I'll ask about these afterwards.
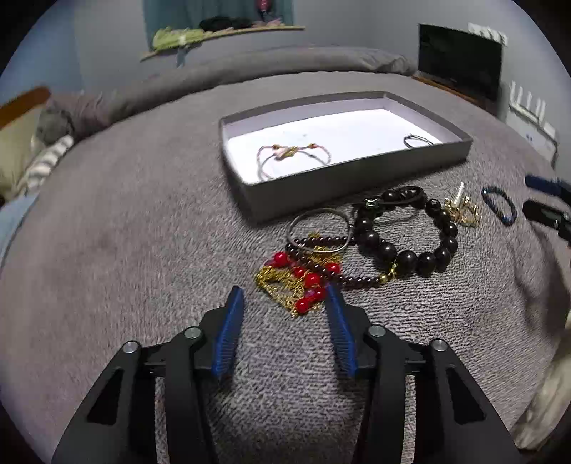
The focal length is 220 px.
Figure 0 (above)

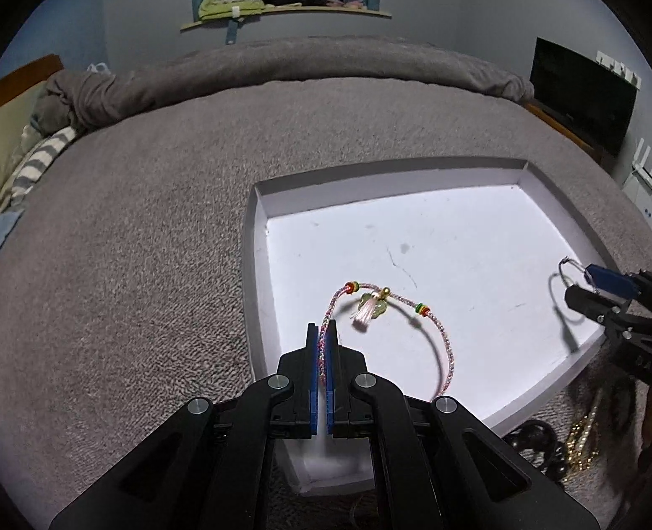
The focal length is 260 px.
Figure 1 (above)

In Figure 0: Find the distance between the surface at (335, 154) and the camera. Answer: 22.3 centimeters
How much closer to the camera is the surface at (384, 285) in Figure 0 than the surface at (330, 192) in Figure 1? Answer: 7.3 centimeters
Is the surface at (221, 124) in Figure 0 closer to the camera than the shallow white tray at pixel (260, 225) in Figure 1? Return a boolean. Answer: false
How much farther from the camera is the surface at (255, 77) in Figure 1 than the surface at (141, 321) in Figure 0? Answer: 37.8 centimeters
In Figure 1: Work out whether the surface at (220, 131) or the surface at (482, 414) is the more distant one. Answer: the surface at (220, 131)
